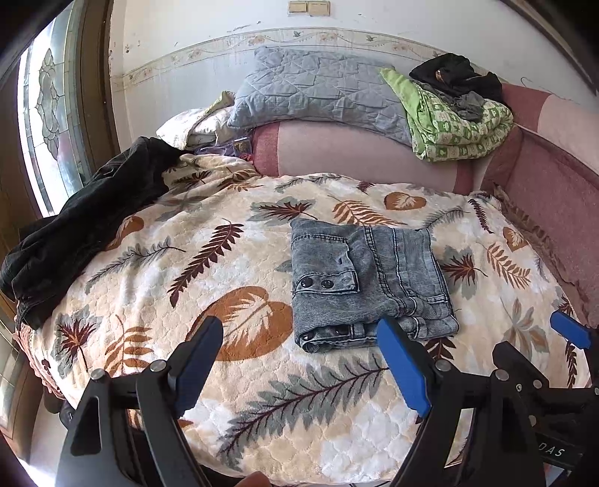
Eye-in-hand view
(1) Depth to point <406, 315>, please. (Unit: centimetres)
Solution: 24.5
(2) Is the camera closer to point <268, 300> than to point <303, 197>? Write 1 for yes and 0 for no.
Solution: 1
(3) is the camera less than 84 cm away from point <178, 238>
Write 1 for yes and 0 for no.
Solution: 1
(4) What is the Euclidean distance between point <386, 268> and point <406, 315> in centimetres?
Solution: 8.3
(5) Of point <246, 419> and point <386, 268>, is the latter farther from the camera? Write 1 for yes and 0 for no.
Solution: 1
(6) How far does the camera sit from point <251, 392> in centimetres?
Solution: 21.0
